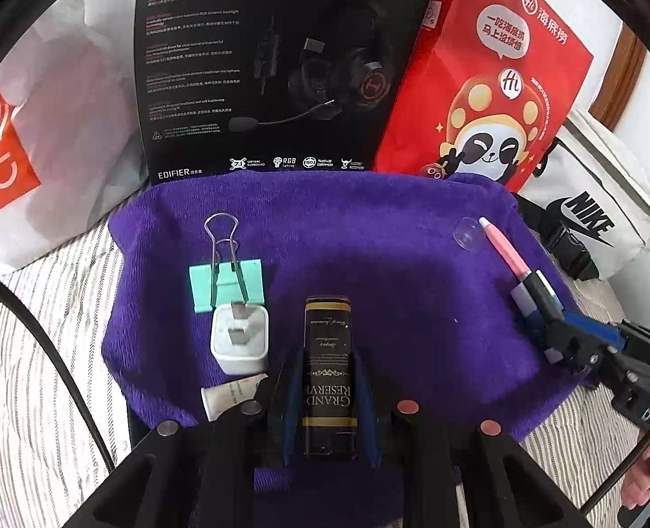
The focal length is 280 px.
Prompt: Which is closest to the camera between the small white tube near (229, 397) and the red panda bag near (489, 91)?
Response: The small white tube.

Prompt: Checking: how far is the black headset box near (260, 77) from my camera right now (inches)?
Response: 6.4 inches.

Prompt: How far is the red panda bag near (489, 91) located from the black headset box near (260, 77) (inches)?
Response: 7.8 inches.

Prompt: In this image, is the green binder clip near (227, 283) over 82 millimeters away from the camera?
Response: Yes.

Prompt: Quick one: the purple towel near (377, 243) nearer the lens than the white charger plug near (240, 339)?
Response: No.

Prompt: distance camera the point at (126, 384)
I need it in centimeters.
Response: 8.2 centimeters.

